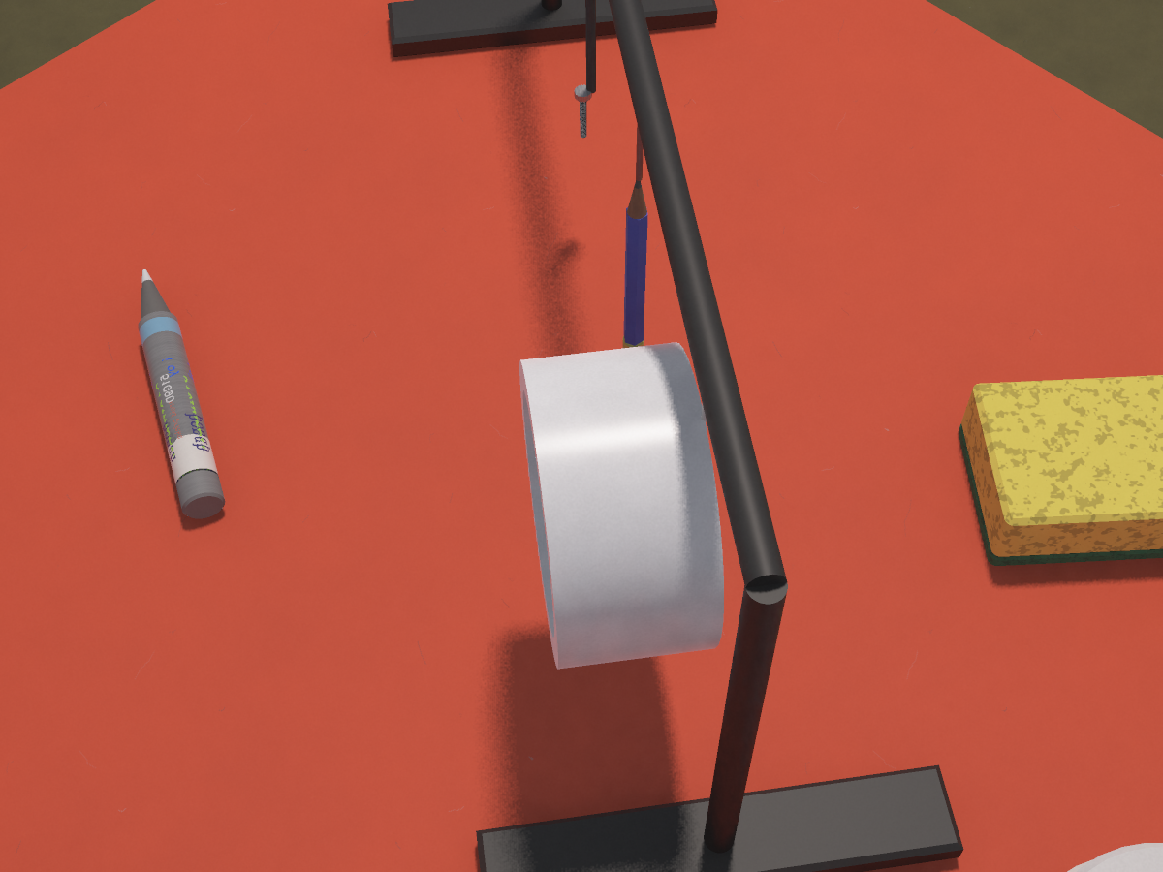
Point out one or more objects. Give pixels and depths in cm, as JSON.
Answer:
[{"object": "bolt", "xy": [582, 97], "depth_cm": 61.0}, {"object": "marker", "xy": [178, 407], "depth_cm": 60.1}]

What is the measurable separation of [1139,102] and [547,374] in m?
1.360

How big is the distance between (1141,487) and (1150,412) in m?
0.036

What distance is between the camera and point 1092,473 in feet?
1.840

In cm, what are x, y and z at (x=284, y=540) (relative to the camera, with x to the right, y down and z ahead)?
(-11.5, 4.0, 58.5)

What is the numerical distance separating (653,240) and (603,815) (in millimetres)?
269

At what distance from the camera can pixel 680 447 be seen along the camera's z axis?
0.420 m

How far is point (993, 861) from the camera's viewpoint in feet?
1.678

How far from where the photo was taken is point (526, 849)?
1.651ft

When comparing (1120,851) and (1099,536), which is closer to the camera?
(1120,851)

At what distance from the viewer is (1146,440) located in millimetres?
569

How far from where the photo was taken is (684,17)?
743mm

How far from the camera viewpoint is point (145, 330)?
2.052 feet

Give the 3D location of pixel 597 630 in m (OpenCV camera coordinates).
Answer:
(0.005, 0.055, 0.430)

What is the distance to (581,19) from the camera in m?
0.737

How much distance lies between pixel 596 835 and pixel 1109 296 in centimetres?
32.8

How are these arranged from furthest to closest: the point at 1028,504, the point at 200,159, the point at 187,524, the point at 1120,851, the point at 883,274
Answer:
the point at 200,159, the point at 883,274, the point at 187,524, the point at 1028,504, the point at 1120,851

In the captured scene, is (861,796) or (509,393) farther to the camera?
(509,393)
